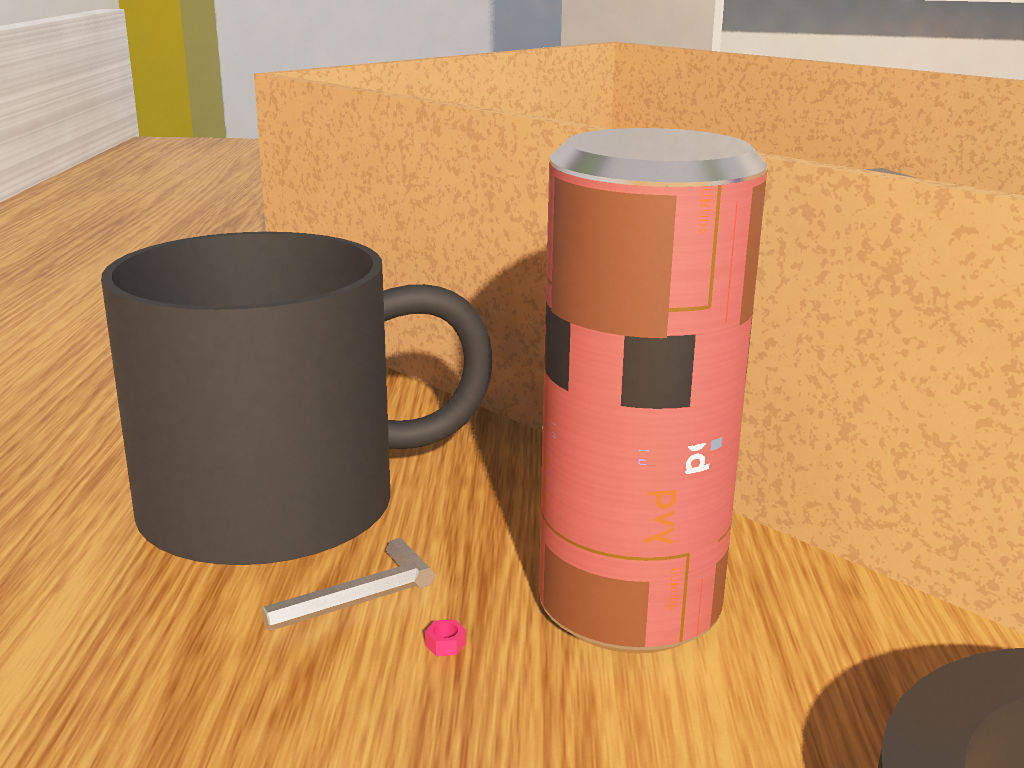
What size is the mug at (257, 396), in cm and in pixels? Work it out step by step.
Physical span ~ 12.0 cm
Opposite edges: (120, 415), (491, 364)
Apparent span = sqrt((491 - 120)**2 + (415 - 364)**2) = 374 px
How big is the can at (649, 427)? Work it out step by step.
Physical span ~ 13.8 cm
Opposite edges: (642, 652), (659, 128)
Apparent span = sqrt((659 - 642)**2 + (652 - 128)**2) = 524 px
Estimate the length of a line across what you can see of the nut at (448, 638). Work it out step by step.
Physical span ~ 1.1 cm
Opposite edges: (425, 638), (465, 638)
Apparent span = 465 - 425 = 40 px
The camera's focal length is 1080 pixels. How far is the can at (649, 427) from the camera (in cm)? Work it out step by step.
Distance from the camera = focal length * physical span / apparent span = 1080 * 13.8 / 524 = 28.4 cm
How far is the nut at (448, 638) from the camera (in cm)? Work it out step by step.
Distance from the camera = focal length * physical span / apparent span = 1080 * 1.1 / 40 = 29.7 cm
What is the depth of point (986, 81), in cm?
51.7
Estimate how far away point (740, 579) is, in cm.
33.0
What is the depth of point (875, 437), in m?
0.323
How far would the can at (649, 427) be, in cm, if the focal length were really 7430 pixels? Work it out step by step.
Distance from the camera = focal length * physical span / apparent span = 7430 * 13.8 / 524 = 195.7 cm
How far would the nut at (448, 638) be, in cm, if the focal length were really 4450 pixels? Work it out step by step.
Distance from the camera = focal length * physical span / apparent span = 4450 * 1.1 / 40 = 122.4 cm
